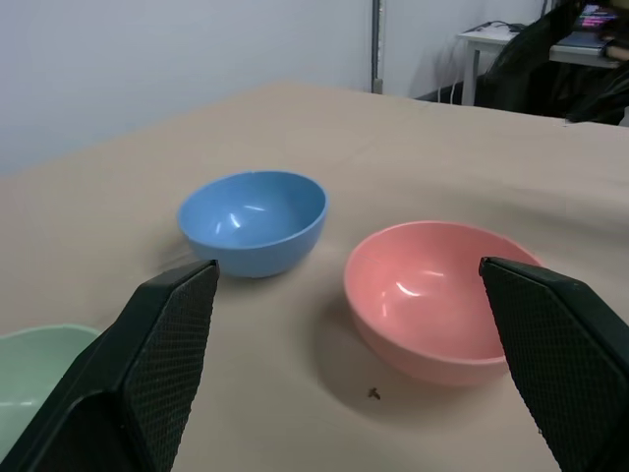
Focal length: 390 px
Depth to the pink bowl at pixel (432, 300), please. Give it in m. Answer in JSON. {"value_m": 0.294}
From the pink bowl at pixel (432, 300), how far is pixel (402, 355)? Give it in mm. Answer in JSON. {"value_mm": 82}
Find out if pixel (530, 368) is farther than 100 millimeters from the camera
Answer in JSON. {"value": false}
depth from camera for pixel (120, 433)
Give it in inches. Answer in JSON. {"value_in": 2.3}
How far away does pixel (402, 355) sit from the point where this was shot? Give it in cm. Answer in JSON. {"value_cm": 22.4}
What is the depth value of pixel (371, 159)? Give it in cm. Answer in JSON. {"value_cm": 54.1}
